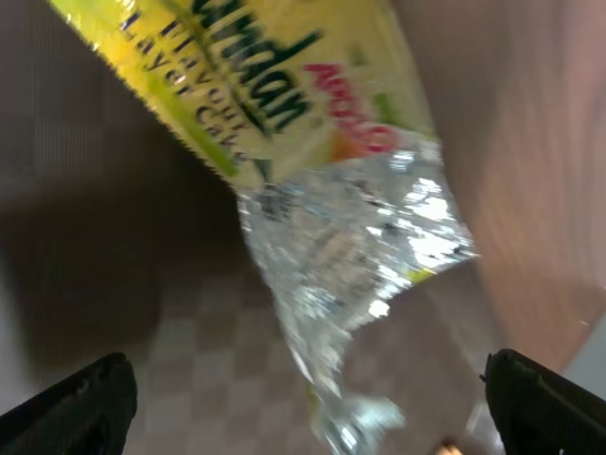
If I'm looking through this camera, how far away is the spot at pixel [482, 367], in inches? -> about 8.7 in
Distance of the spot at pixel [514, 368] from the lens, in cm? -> about 8.1 cm
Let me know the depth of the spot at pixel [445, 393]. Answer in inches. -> about 8.2 in
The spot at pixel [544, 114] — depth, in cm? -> about 18.0 cm
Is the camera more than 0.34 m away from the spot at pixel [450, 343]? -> no
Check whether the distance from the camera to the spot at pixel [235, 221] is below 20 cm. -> yes
